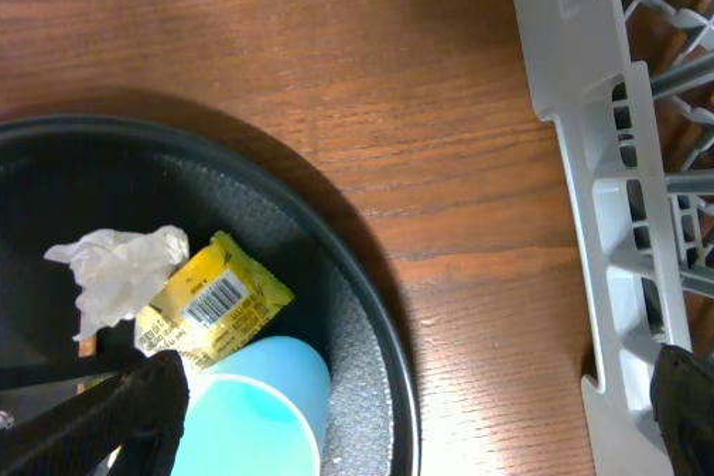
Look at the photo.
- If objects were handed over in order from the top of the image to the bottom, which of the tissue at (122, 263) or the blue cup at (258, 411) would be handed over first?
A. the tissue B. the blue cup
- A.
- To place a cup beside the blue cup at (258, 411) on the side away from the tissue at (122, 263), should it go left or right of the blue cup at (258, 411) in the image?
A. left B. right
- B.
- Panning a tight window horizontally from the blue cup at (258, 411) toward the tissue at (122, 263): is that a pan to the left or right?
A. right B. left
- B.
